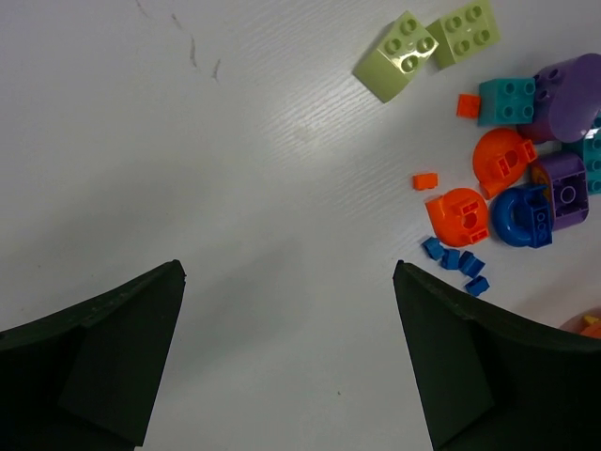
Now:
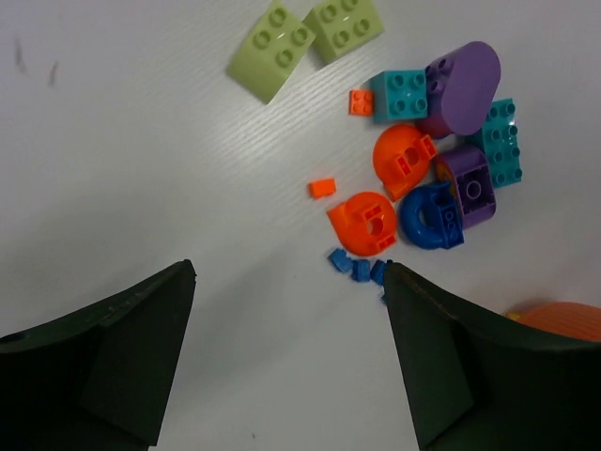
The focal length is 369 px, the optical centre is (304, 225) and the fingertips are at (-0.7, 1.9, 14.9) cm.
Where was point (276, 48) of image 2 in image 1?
[403, 54]
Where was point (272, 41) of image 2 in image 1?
[401, 48]
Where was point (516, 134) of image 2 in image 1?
out of view
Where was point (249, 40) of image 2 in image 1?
[380, 46]
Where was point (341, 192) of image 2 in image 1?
[441, 186]
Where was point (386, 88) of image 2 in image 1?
[496, 94]
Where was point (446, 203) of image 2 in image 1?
[539, 205]
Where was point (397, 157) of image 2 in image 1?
[498, 158]
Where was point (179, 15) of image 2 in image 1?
[320, 21]
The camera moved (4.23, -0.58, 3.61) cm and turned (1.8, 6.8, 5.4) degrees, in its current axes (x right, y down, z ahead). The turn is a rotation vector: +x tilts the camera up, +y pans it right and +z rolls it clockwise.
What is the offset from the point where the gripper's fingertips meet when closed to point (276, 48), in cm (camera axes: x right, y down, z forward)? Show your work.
Same point in image 1: (403, 54)
Lens distortion: small
Corrected for the turn = (403, 54) rotated by (-1.8, -6.8, -5.4) degrees = (341, 65)
Shift in x = 341 - 276 = 65 px
Pixels from centre = 341 - 304 = 37 px
Depth = (focal length × move right - pixels from centre × move ahead) / shift = (369 × 4.23 - 37 × 3.61) / 65 = (1560.87 - 133.57) / 65 = 1427.3 / 65 = 22.0 cm
Right of the camera ≈ -1.7 cm
Down from the camera ≈ -10.7 cm
Offset = (right, down, depth) - fingertips = (-1.7, -10.7, 22.0) - (-0.7, 1.9, 14.9) = (-1.0, -12.6, 7.1) cm
Between the fingers? no
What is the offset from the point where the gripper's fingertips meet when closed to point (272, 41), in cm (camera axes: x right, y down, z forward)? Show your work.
Same point in image 1: (401, 48)
Lens distortion: small
Corrected for the turn = (401, 48) rotated by (-1.8, -6.8, -5.4) degrees = (339, 60)
Shift in x = 339 - 272 = 67 px
Pixels from centre = 339 - 304 = 35 px
Depth = (focal length × move right - pixels from centre × move ahead) / shift = (369 × 4.23 - 35 × 3.61) / 67 = (1560.87 - 126.35) / 67 = 1434.52 / 67 = 21.4 cm
Right of the camera = (x - centre x) × depth / focal length = (272 - 304) × 21.4 / 369 = -1.9 cm
Down from the camera = (y - centre y) × depth / focal length = (41 - 225) × 21.4 / 369 = -10.7 cm
Offset = (right, down, depth) - fingertips = (-1.9, -10.7, 21.4) - (-0.7, 1.9, 14.9) = (-1.2, -12.6, 6.5) cm
Between the fingers? no
